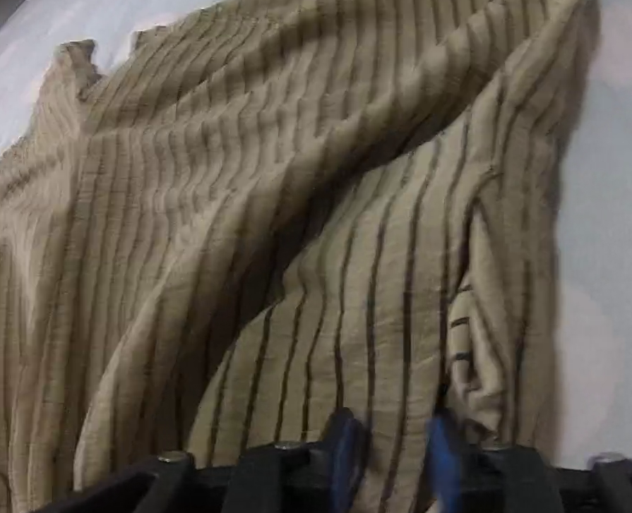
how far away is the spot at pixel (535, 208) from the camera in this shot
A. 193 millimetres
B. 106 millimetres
A.
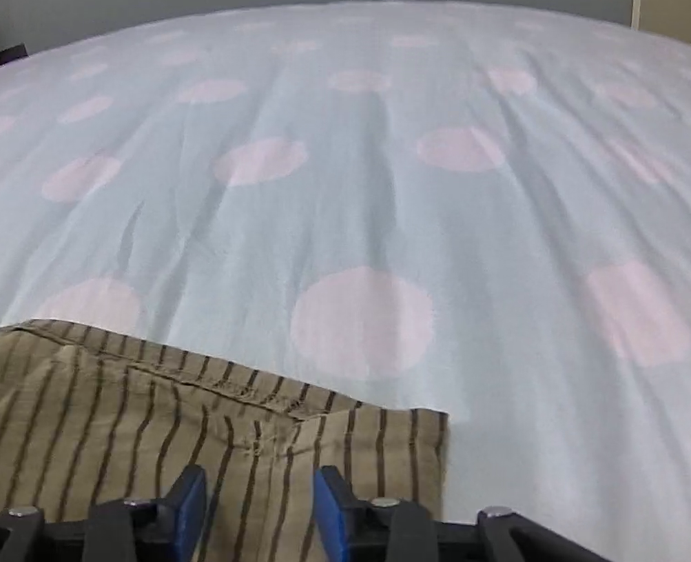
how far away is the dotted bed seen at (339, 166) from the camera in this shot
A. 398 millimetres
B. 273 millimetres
A.
